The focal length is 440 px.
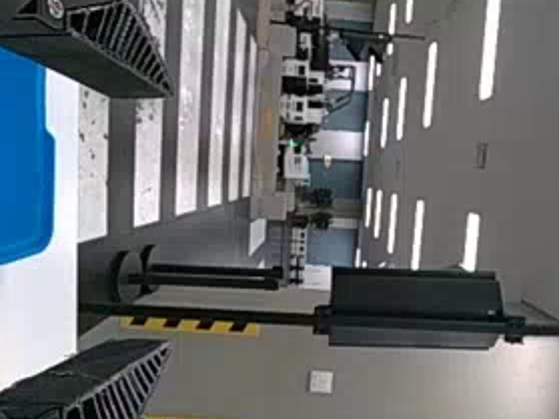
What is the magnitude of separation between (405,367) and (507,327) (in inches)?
35.67

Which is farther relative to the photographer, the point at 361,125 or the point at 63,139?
the point at 361,125

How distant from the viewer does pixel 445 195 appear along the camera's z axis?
5.108 meters

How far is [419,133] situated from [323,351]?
16.654ft

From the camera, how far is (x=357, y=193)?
38.624 feet

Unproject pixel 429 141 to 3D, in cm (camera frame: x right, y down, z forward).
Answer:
(213.6, -97.1, 597.6)

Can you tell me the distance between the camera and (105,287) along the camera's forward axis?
2.331 meters

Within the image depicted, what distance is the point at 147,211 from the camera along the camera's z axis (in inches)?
111.22

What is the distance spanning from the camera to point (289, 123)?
9.145 meters

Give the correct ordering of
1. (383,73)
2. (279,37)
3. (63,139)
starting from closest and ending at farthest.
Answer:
(63,139) → (279,37) → (383,73)

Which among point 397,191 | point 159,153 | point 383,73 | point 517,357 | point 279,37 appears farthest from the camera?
point 383,73

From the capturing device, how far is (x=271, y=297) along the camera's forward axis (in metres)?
2.664

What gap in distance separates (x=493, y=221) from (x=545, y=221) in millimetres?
870

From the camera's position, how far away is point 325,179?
38.859 ft

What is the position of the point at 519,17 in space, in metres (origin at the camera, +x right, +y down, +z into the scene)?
(1.972, -1.588, 3.369)

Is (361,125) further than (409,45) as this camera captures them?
Yes

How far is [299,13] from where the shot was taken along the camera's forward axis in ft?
26.991

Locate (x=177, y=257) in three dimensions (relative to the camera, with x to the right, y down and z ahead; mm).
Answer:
(-773, 372, 3440)

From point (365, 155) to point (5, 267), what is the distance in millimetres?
11545

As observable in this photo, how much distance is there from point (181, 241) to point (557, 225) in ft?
8.900

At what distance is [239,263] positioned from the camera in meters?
5.941

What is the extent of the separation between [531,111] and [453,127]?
72.74 inches

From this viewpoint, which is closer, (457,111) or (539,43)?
(539,43)
